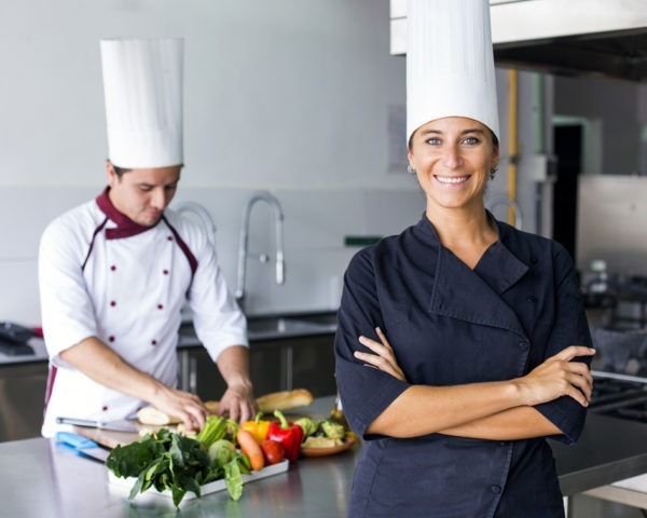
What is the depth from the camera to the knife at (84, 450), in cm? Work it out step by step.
Edge pixels: (55, 435), (107, 456)
Real span across the line of sight ≈ 12.3 cm
Span in pixels = sqrt((107 - 55)^2 + (456 - 435)^2) = 56 px
Focal length ≈ 1070 px
Depth = focal length * real span / span in pixels = 1070 * 12.3 / 56 = 235.0 cm
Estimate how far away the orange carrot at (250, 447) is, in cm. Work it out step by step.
Edge pixels: (238, 429), (262, 469)
Real span across the line of sight ≈ 9.3 cm
Span in pixels = sqrt((262 - 238)^2 + (469 - 429)^2) = 47 px
Depth = focal length * real span / span in pixels = 1070 * 9.3 / 47 = 211.7 cm
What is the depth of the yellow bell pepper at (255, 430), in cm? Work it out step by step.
Edge pixels: (245, 421), (265, 440)
Real span across the line of sight ≈ 5.7 cm
Span in pixels = sqrt((265 - 245)^2 + (440 - 421)^2) = 28 px
Depth = focal length * real span / span in pixels = 1070 * 5.7 / 28 = 217.8 cm
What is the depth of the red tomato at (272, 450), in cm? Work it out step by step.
Edge pixels: (268, 439), (268, 465)
Real span across the line of sight ≈ 5.3 cm
Span in pixels = 465 - 439 = 26 px
Depth = focal length * real span / span in pixels = 1070 * 5.3 / 26 = 218.1 cm
